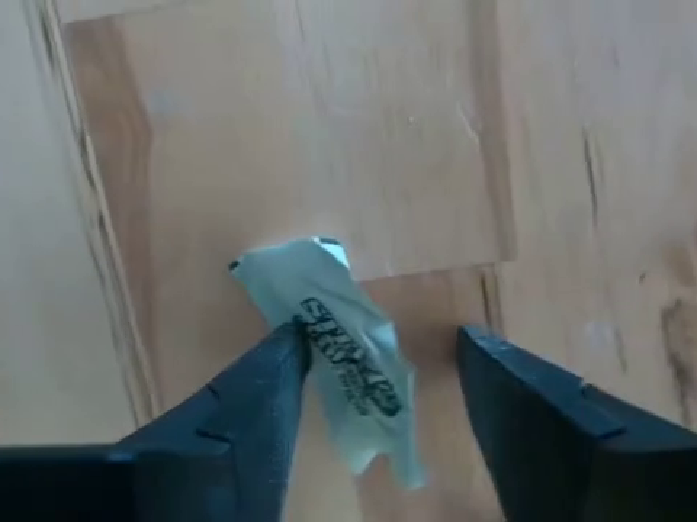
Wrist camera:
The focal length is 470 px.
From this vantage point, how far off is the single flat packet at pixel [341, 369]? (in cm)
Depth: 9.8cm.
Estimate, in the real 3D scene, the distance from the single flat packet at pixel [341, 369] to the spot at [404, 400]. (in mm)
They're about 15mm apart.
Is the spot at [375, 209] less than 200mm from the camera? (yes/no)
yes
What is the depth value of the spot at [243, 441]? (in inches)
The camera is 2.5in from the spot at [243, 441].
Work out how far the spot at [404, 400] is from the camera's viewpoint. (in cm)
Somewhere near 10.0cm.
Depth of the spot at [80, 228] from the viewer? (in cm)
Roughly 9.4cm from the viewpoint.
